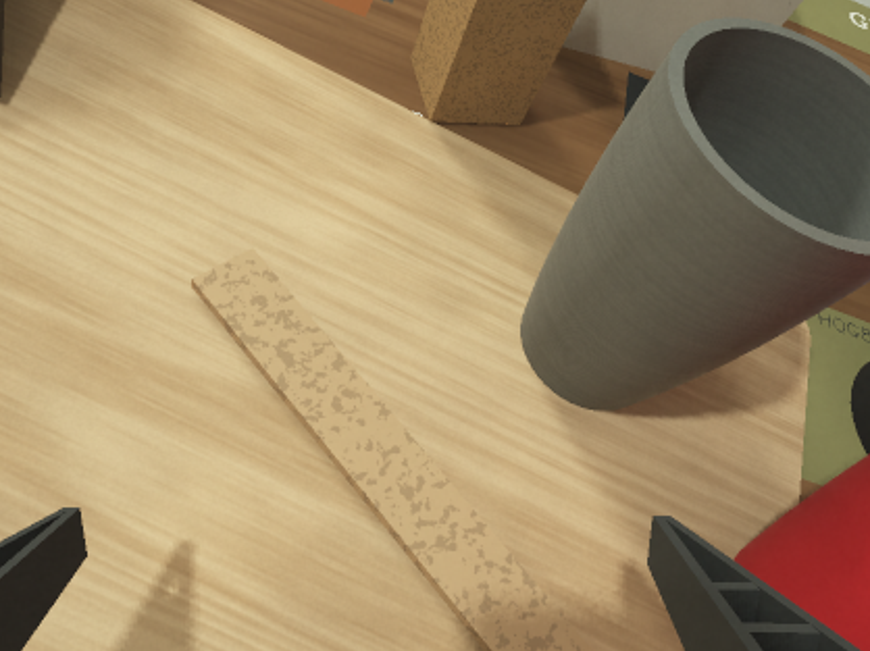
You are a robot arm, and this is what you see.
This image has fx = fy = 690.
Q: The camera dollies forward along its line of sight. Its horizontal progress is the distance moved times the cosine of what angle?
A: 55°
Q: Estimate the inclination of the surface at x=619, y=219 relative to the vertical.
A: 3°
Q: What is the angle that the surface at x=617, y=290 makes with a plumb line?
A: 4°
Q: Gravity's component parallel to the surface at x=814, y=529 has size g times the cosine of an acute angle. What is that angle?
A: 10°
